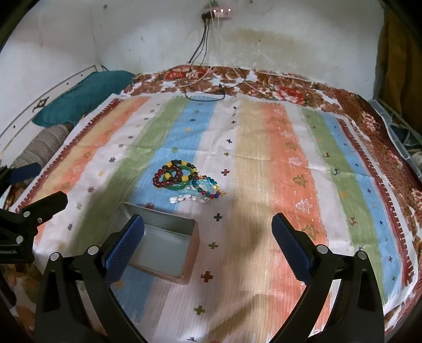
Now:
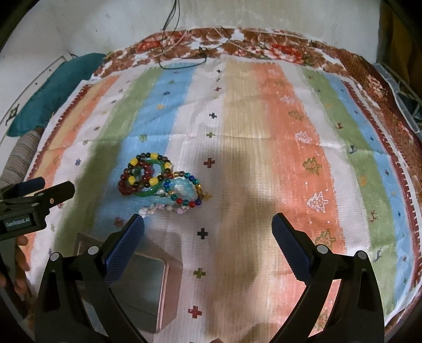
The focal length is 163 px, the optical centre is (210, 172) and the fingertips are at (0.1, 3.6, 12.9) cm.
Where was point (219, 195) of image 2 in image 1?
[231, 193]
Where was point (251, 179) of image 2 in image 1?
[254, 185]
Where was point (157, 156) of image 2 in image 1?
[187, 163]
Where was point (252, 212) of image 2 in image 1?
[254, 206]
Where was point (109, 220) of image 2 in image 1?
[141, 204]
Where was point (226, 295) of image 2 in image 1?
[234, 261]
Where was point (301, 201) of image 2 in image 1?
[290, 203]
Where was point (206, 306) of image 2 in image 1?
[217, 270]
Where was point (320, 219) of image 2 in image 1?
[306, 217]
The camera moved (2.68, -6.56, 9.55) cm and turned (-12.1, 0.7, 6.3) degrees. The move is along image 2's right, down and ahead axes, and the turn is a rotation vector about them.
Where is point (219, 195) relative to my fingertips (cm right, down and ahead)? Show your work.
Same point in image 1: (231, 193)
Lens distortion: small
Corrected for the turn = (231, 193) rotated by (12.1, -0.7, -6.3) degrees = (229, 156)
Parallax in y = 156 - 195 = -39 px
Pixels from centre = 156 - 172 = -16 px
Depth = (focal length * move down - pixels from centre * move ahead) / parallax = (163 * (-6.56) - (-16) * 9.55) / (-39) = (-1069.28 - (-152.8)) / (-39) = -916.48 / (-39) = 23.5 cm
Right of the camera = (x - centre x) * depth / focal length = (219 - 210) * 23.5 / 163 = 1.3 cm
Down from the camera = (y - centre y) * depth / focal length = (195 - 172) * 23.5 / 163 = 3.3 cm
Offset = (right, down, depth) - fingertips = (1.3, 3.3, 23.5) - (0.1, 3.6, 12.9) = (1.2, -0.3, 10.6) cm
Would the fingertips close on that exact spot? no
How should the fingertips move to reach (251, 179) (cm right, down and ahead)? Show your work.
Same point in image 1: (254, 185)
Lens distortion: small
Corrected for the turn = (254, 185) rotated by (12.1, -0.7, -6.3) degrees = (251, 146)
Parallax in y = 146 - 179 = -33 px
Pixels from centre = 146 - 172 = -26 px
Depth = (focal length * move down - pixels from centre * move ahead) / parallax = (163 * (-6.56) - (-26) * 9.55) / (-33) = (-1069.28 - (-248.3)) / (-33) = -820.98 / (-33) = 24.9 cm
Right of the camera = (x - centre x) * depth / focal length = (251 - 210) * 24.9 / 163 = 6.3 cm
Down from the camera = (y - centre y) * depth / focal length = (179 - 172) * 24.9 / 163 = 1.1 cm
Offset = (right, down, depth) - fingertips = (6.3, 1.1, 24.9) - (0.1, 3.6, 12.9) = (6.2, -2.5, 12.0) cm
Would the fingertips close on that exact spot? no
